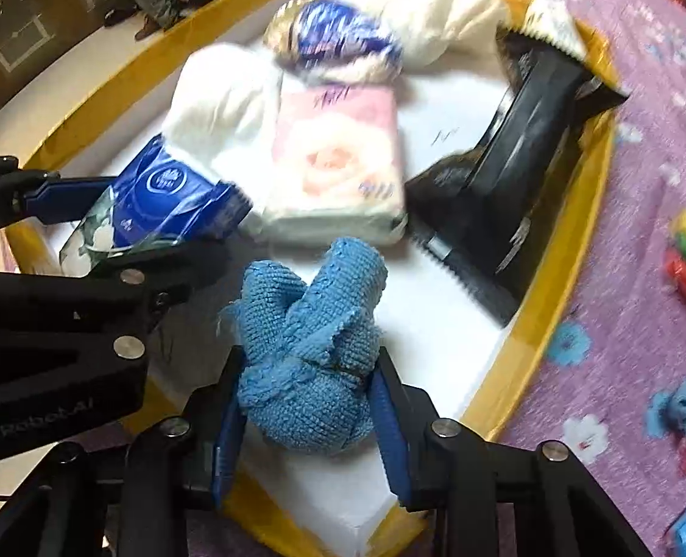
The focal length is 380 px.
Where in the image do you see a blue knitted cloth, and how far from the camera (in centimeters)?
(311, 360), 9.4 centimeters

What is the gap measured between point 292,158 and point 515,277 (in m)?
0.10

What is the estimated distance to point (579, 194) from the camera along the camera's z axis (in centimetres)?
13.2

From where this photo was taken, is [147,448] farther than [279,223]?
No

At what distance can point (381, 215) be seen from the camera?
133 mm

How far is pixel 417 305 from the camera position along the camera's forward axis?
0.15 metres

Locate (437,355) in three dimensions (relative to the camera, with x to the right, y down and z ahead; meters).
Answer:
(0.037, 0.030, 0.140)

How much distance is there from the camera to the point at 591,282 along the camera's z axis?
15.0cm

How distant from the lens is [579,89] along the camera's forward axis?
4.87 inches

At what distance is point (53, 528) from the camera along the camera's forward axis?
0.04 m

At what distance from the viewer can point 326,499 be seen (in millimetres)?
122

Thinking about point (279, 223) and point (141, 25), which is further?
point (141, 25)

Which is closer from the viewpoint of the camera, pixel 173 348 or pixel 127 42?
pixel 173 348

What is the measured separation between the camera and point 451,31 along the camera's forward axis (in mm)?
174

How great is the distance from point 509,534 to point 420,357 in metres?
0.09

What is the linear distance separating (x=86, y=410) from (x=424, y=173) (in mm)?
146

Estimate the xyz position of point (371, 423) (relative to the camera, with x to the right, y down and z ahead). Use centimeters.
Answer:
(0.9, 4.3, 10.4)

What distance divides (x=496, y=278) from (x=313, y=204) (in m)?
0.07
